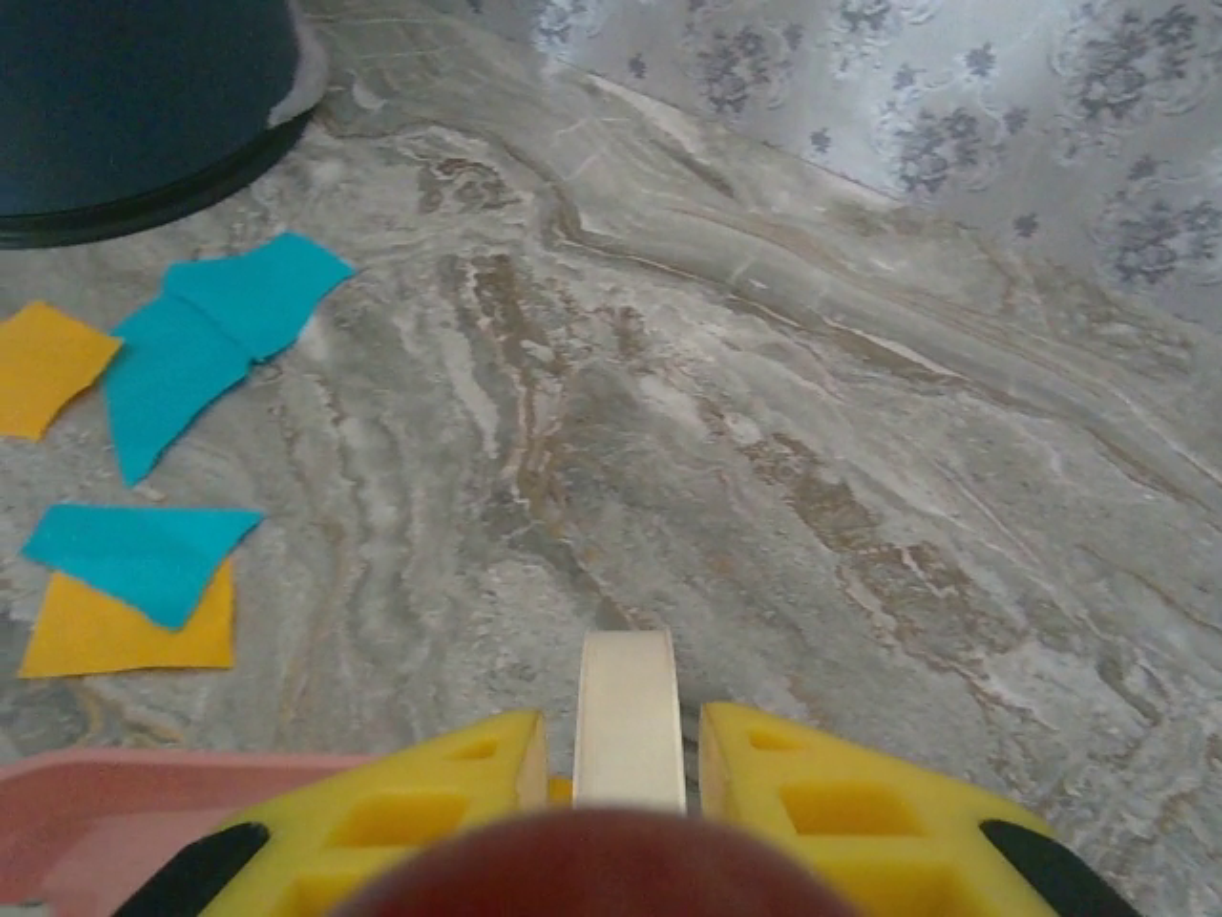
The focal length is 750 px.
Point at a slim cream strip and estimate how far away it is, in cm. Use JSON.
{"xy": [631, 669], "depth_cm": 9.9}
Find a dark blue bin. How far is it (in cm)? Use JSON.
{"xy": [134, 96], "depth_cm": 31.0}
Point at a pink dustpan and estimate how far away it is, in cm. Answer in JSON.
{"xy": [96, 824], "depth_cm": 20.3}
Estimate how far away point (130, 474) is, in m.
0.271
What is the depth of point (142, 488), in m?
0.269
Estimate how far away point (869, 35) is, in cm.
35.9
